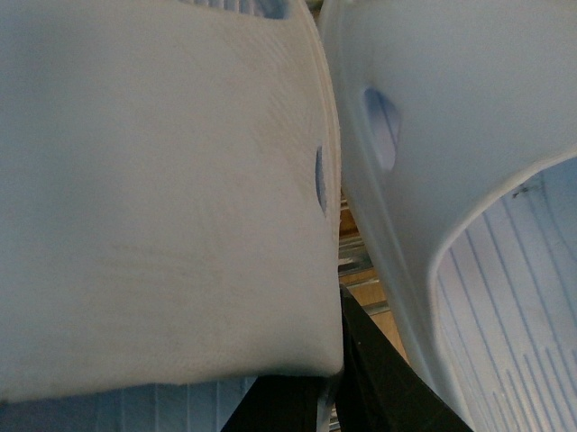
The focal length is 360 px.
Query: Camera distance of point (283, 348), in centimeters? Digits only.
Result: 6.3
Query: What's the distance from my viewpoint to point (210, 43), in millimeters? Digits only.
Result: 67
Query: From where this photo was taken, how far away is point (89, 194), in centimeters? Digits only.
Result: 6.2
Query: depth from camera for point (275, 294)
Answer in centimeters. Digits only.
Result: 6.3
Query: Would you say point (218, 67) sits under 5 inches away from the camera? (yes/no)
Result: yes
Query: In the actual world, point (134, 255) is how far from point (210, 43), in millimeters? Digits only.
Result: 41
